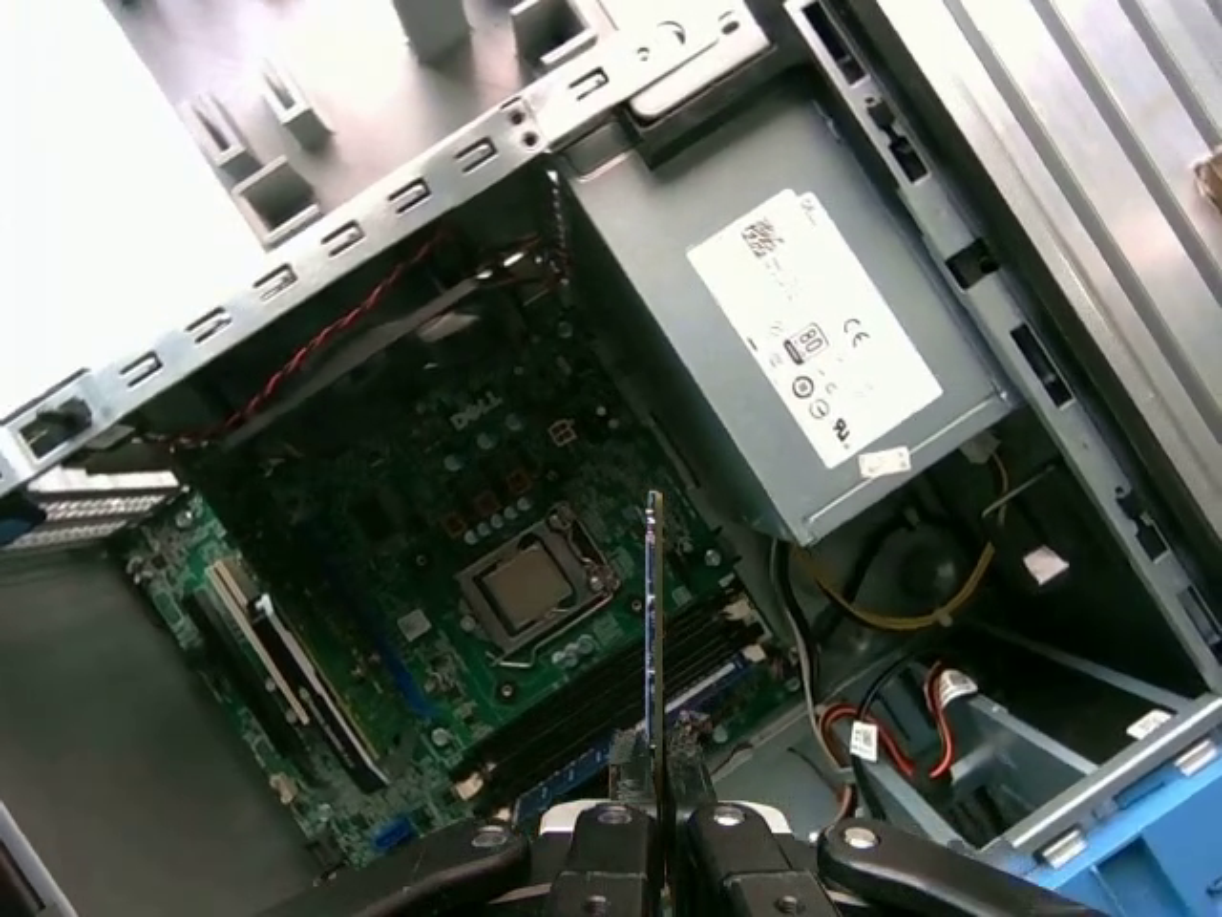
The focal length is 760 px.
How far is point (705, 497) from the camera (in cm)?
37.4
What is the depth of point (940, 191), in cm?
21.9
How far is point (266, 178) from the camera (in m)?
0.337
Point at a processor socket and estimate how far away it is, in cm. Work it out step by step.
Pixel: (548, 574)
Opposite edges: (482, 623), (595, 545)
Size in pixels = sqrt((595 - 482)^2 + (623 - 545)^2) = 137 px
Real size ≈ 6.5 cm
Distance from the camera = focal length * real size / size in pixels = 760 * 6.5 / 137 = 36.1 cm
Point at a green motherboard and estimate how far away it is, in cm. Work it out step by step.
Pixel: (440, 520)
Opposite edges: (223, 703), (646, 425)
Size in pixels = sqrt((646 - 223)^2 + (703 - 425)^2) = 506 px
Real size ≈ 24.4 cm
Distance from the camera = focal length * real size / size in pixels = 760 * 24.4 / 506 = 36.6 cm
